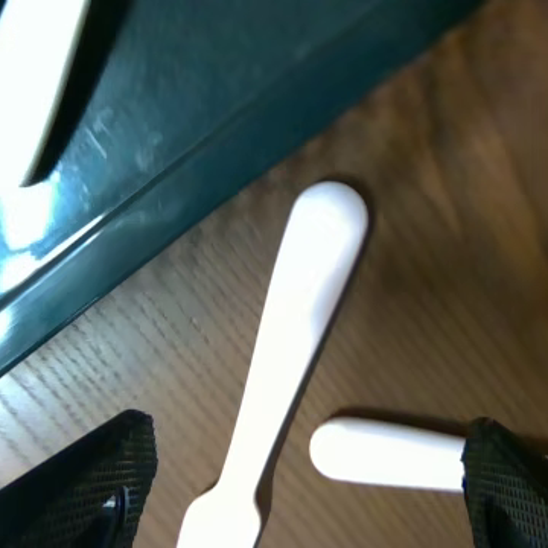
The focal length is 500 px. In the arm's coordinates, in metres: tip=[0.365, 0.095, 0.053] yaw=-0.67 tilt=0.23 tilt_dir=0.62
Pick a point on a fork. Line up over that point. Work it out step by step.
Fork: pixel (288, 326)
Going straight down, the gripper lands at: (293, 338)
Error right in the image ≈ -0.002 m
Error up in the image ≈ 0.004 m
Image right, in the arm's axes = (cos(yaw), sin(yaw)) = (cos(-0.67), sin(-0.67)) = (0.784, -0.621)
Image up, in the arm's axes = (-sin(yaw), cos(yaw)) = (0.621, 0.784)
Move = error right · image right + error up · image up = -0.002 · (0.784, -0.621) + 0.004 · (0.621, 0.784) = (0.001, 0.004) m
Target = tip + move = (0.365, 0.095) + (0.001, 0.004) = (0.366, 0.099) m
Length of the move = √(0.001² + 0.004²) = 0.004 m
Lined up to begin with (within 0.02 m)? 0.004 < 0.02, so yes
